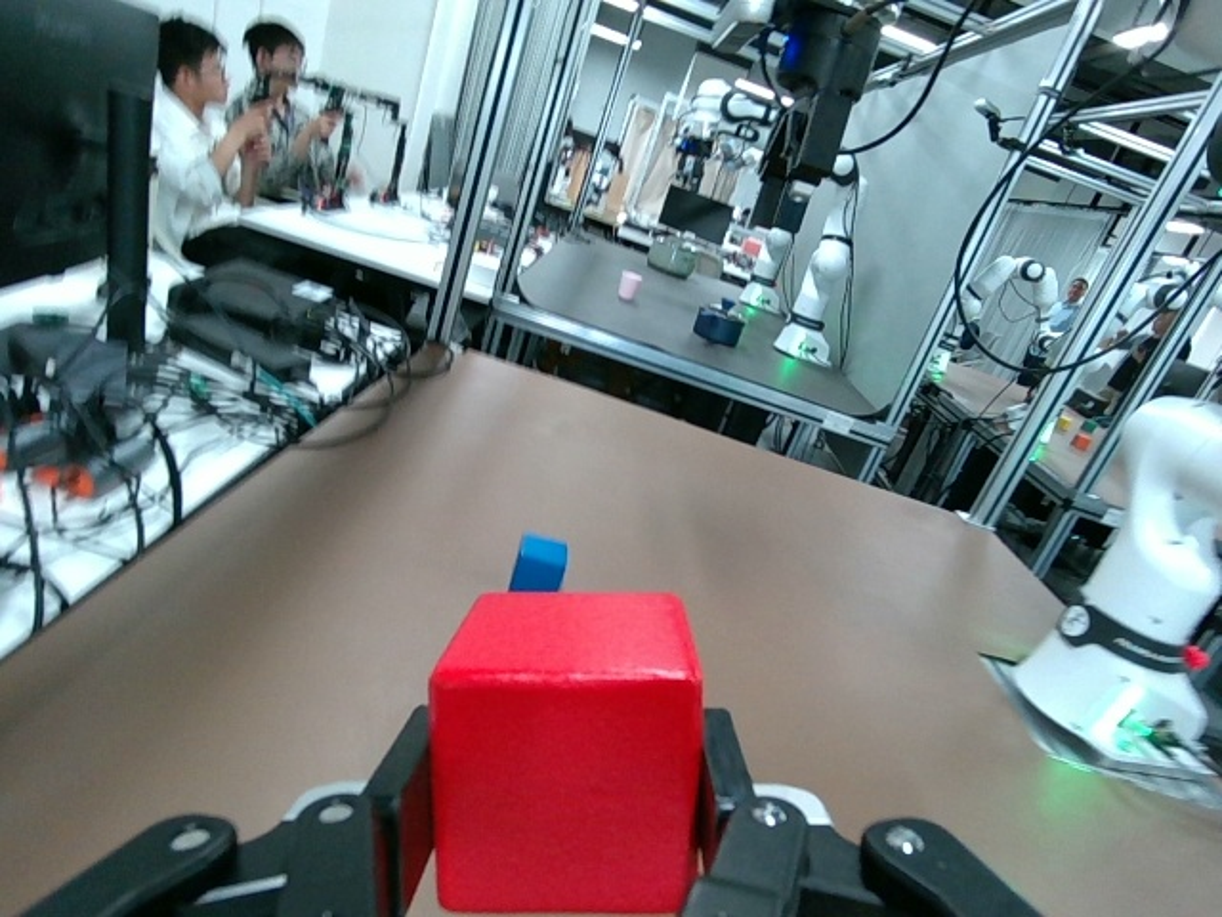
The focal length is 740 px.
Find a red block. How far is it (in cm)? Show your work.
Pixel: (566, 707)
Opposite edges: (430, 752), (701, 752)
Size in the image = 701 - 430 = 271 px
Physical size ≈ 5.0 cm
Distance = focal length × physical size / size in the image = 740 × 5.0 / 271 = 13.7 cm
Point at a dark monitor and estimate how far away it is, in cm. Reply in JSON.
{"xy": [79, 58], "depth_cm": 82.3}
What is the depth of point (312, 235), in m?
2.211
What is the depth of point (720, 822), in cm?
12.1
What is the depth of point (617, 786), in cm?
13.6
